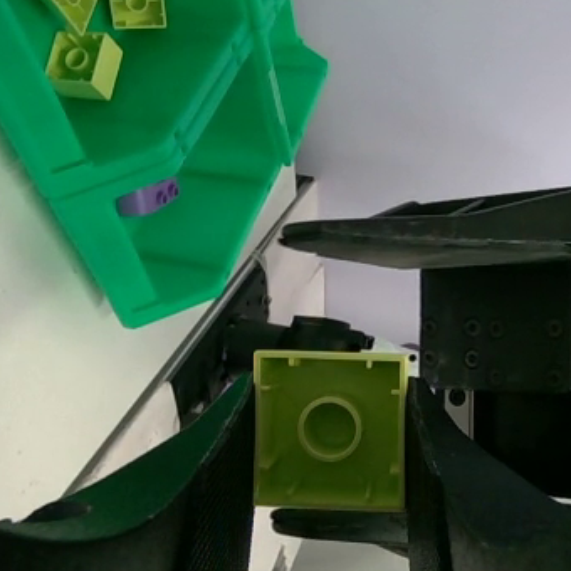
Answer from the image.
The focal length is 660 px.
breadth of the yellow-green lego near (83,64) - 1.5 inches
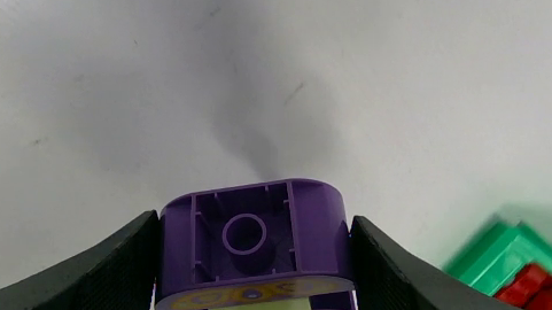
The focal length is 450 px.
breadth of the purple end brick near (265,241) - 1.3 inches
